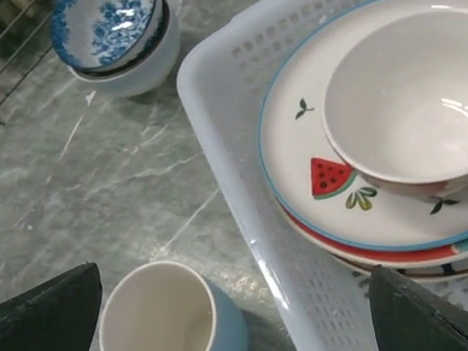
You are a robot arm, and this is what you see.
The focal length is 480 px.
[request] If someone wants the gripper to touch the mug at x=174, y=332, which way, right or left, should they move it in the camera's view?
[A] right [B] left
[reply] B
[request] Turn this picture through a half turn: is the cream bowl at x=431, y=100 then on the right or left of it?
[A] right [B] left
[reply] B
